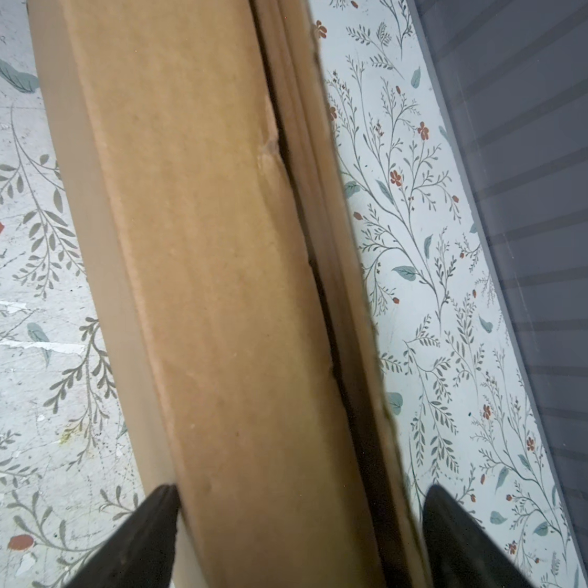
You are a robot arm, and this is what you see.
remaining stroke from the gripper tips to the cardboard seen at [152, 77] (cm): 3.8
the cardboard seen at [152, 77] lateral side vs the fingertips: left
